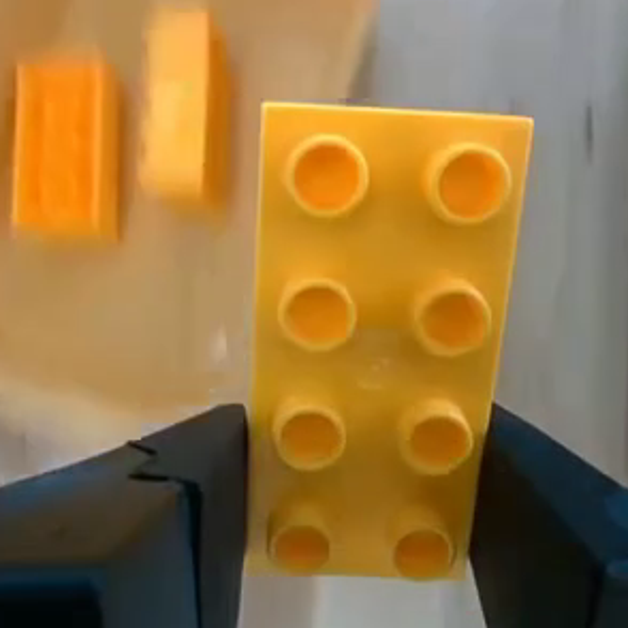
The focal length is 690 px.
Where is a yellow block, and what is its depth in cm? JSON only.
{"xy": [394, 184], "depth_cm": 8.3}
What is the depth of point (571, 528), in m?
0.065
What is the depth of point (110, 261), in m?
0.258
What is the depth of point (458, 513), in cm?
8.8
